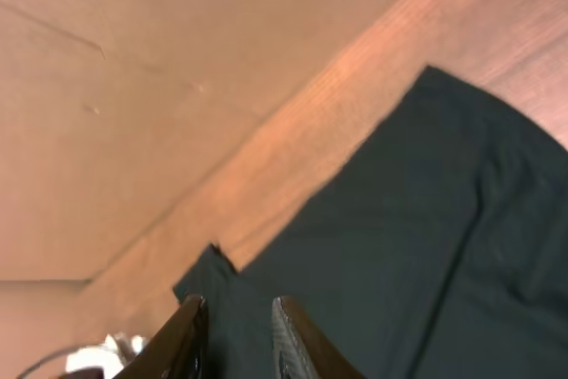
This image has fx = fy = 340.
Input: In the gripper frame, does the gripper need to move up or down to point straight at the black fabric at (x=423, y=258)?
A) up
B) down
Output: B
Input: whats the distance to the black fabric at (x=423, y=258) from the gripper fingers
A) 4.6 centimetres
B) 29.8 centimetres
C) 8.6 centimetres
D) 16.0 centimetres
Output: B
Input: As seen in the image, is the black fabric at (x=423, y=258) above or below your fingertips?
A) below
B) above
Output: B
